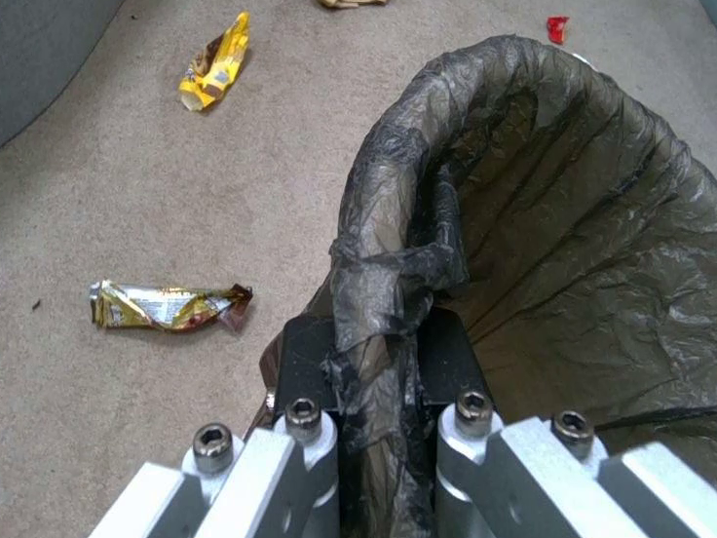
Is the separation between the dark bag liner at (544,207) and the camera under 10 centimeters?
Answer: no
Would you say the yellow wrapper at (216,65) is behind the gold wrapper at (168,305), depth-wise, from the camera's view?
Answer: yes
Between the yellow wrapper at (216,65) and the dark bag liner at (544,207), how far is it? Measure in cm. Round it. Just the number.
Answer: 74
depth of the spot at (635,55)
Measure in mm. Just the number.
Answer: 1098
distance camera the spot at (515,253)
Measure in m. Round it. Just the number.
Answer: 0.22
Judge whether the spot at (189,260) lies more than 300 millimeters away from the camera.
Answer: yes
